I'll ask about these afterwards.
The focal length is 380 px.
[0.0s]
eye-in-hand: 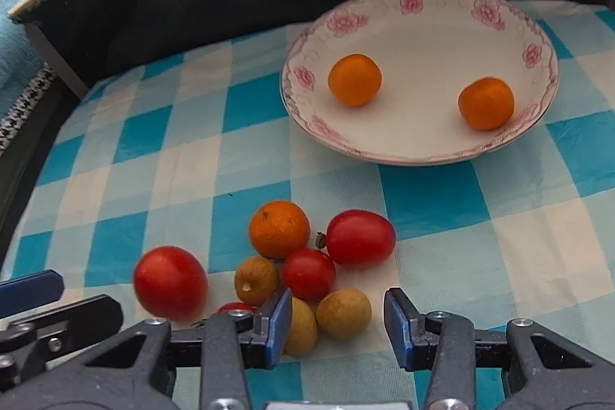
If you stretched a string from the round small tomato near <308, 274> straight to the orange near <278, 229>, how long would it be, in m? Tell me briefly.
Close to 0.029 meters.
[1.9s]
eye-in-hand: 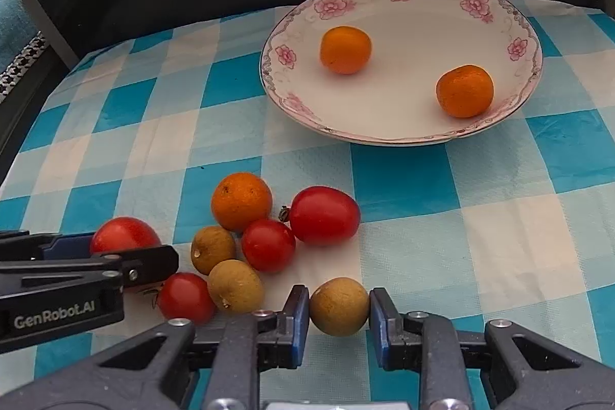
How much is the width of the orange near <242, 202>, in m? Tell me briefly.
Approximately 0.033 meters.
